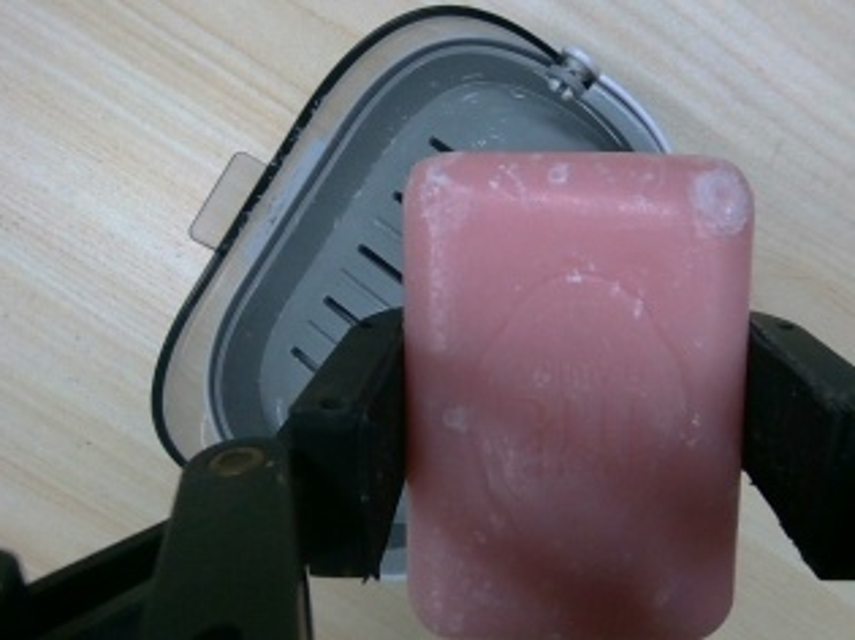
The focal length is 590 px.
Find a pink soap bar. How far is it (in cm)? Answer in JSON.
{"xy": [579, 250], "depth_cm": 8.1}
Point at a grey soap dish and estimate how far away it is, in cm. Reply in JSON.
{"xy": [449, 82], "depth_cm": 14.7}
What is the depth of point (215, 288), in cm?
18.2
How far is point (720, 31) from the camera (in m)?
0.17
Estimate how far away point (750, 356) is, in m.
0.09
